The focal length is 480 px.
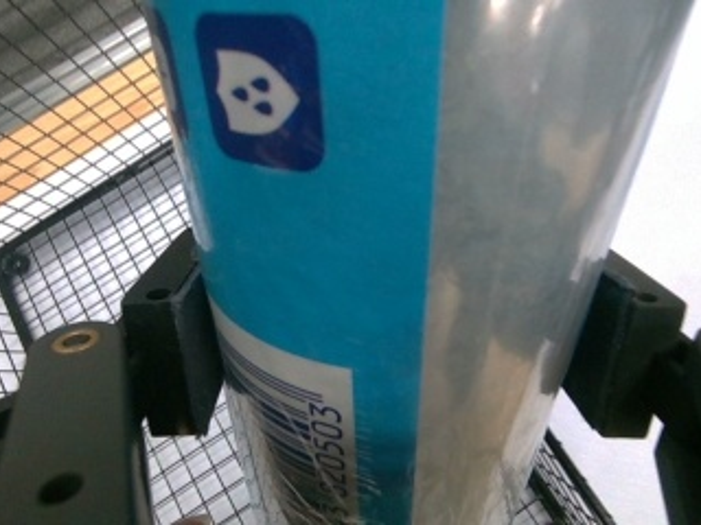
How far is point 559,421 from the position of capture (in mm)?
256

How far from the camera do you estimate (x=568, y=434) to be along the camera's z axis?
255 mm

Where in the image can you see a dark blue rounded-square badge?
(259, 90)

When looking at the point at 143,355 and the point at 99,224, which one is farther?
the point at 99,224

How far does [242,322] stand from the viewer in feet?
0.226

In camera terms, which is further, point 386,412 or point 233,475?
point 233,475

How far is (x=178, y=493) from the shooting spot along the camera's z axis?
0.255 m

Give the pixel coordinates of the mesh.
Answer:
[51, 141]

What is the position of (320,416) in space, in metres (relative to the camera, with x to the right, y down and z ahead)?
(-0.004, 0.023, 0.070)

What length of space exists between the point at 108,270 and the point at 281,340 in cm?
26.8

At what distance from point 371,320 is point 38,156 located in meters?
0.278

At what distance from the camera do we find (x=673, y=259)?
0.271m

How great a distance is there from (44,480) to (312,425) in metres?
0.034

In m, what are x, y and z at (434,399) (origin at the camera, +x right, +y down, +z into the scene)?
(0.012, 0.019, 0.066)

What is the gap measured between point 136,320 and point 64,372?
0.040 ft

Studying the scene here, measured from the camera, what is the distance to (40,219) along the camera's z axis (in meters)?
0.299

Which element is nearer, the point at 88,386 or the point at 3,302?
the point at 88,386

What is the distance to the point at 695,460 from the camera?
67 millimetres

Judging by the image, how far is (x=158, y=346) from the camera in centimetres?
7.5
